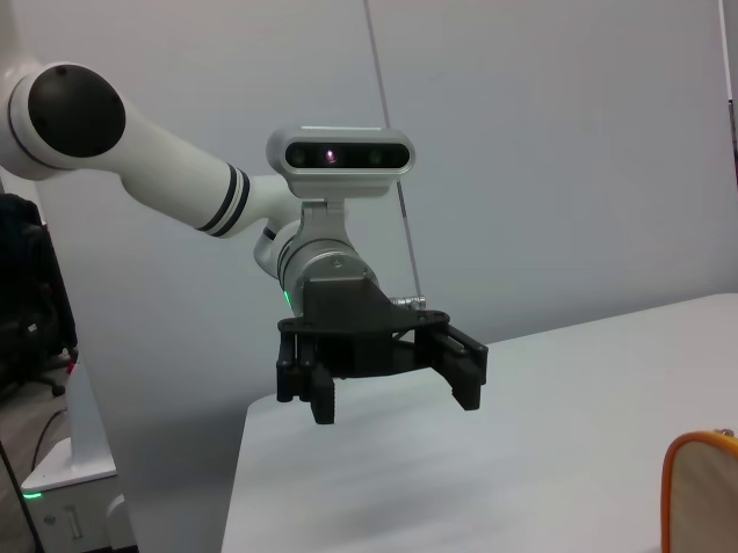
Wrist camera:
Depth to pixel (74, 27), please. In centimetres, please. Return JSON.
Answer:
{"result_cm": 75.4}
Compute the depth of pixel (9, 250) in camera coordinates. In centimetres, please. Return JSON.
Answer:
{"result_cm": 326.4}
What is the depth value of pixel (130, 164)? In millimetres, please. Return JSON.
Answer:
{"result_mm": 485}
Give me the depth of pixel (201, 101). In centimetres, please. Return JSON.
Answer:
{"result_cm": 78.9}
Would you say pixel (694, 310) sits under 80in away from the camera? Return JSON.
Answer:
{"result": true}
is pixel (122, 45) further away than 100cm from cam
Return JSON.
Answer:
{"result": false}
